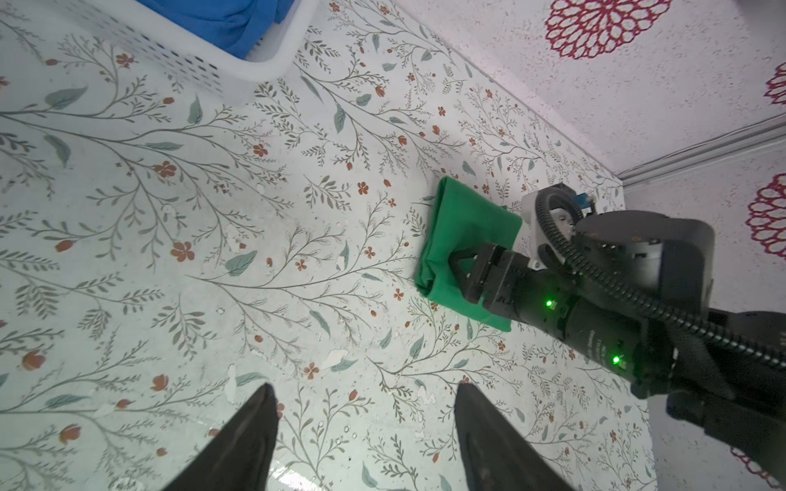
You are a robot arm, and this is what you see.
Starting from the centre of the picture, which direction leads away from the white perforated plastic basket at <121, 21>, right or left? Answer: right
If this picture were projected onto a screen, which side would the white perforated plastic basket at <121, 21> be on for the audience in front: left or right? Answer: left
